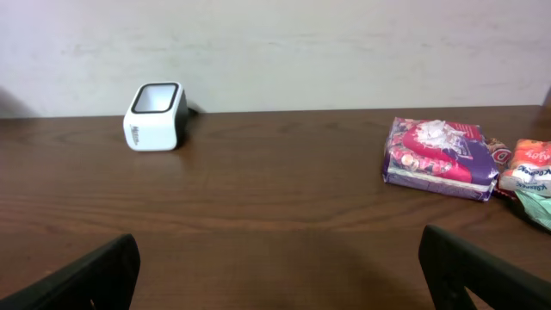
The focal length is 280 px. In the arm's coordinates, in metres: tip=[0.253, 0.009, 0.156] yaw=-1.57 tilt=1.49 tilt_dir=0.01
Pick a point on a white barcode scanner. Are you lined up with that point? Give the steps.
White barcode scanner: at (156, 117)
Spot straight below the gripper: below the image
Gap right in the image ≈ -0.195 m
Gap up in the image ≈ 0.351 m
Image right, in the arm's axes = (cos(yaw), sin(yaw)) = (cos(-1.57), sin(-1.57)) = (0.001, -1.000)
Image up, in the arm's axes = (-sin(yaw), cos(yaw)) = (1.000, 0.001)
Move = gap right × image right + gap up × image up = -0.195 × (0.001, -1.000) + 0.351 × (1.000, 0.001) = (0.351, 0.195) m
New position = tip + move = (0.253, 0.009) + (0.351, 0.195) = (0.604, 0.204) m
Distance to move = √(0.351² + 0.195²) = 0.402 m
Lined up (within 0.02 m)? 0.402 ≥ 0.02, so no
